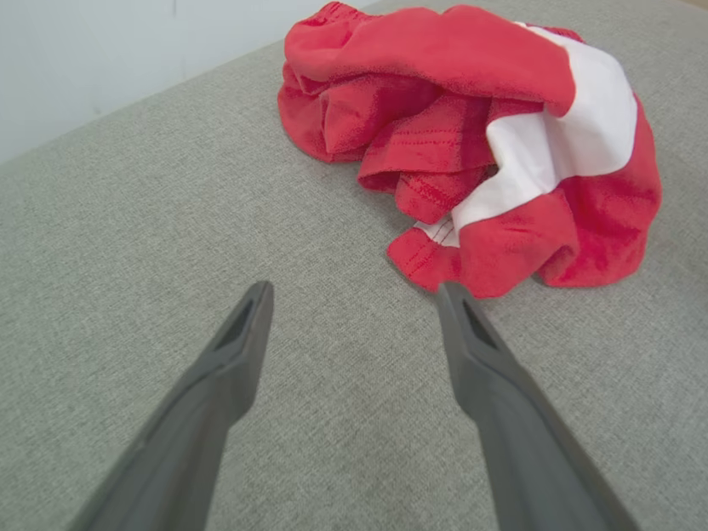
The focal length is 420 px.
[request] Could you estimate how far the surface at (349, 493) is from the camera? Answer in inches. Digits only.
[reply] 5.8
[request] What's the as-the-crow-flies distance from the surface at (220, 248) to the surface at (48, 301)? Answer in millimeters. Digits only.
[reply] 82
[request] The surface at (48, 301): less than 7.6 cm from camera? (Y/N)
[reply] N
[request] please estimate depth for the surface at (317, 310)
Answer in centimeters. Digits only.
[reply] 18.5
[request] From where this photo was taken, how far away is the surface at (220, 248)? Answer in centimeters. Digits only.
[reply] 20.5
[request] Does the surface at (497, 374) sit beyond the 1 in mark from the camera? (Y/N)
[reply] Y
